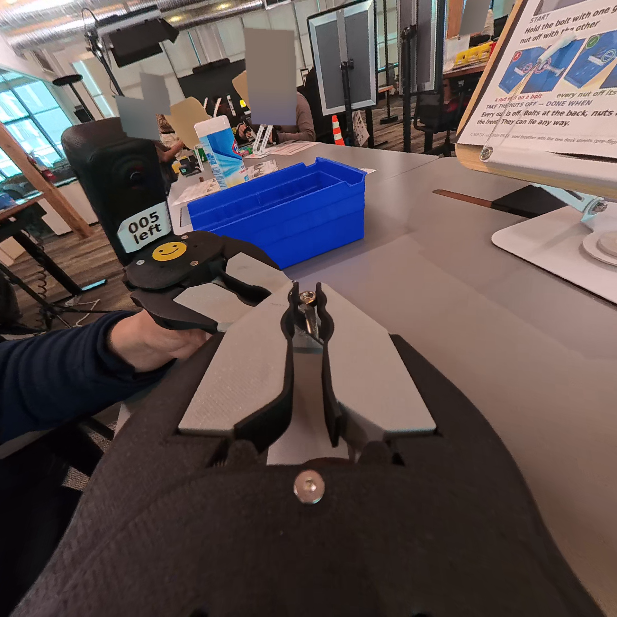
Work out how far the surface at (120, 258) is from the camera's viewpoint. (Unit: mm) Answer in a sentence.
Looking through the camera, the surface at (120, 258) is about 199 mm away.
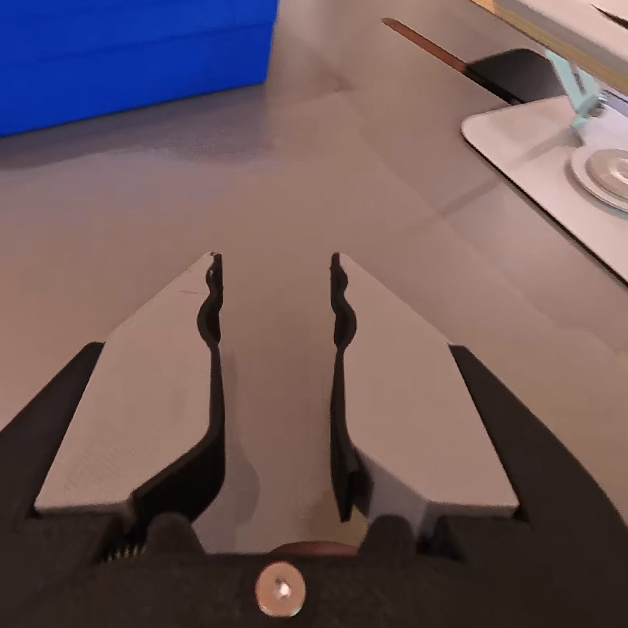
Work out how far the surface at (270, 127) is from the camera's viewpoint. (Unit: mm) Answer in a sentence.
Looking through the camera, the surface at (270, 127) is about 344 mm away.
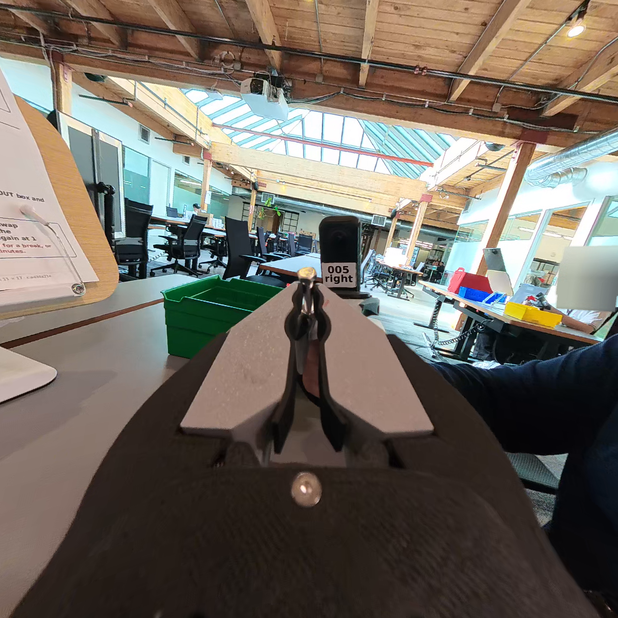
Work out how far the surface at (471, 278) is from the camera's viewpoint. (Unit: mm) Answer in a sentence.
Looking through the camera, the surface at (471, 278) is about 2991 mm away.
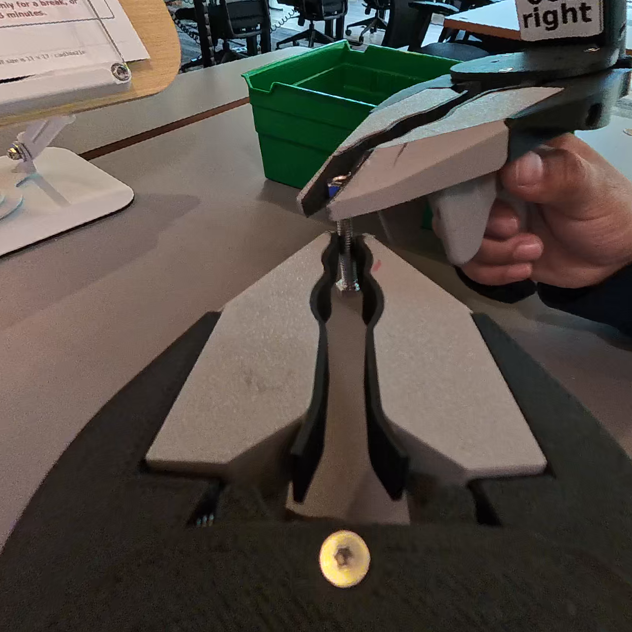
Work out how far the surface at (264, 416) is from the camera's viewpoint. (Unit: mm) Answer in a sentence.
Looking through the camera, the surface at (264, 416) is about 75 mm away.
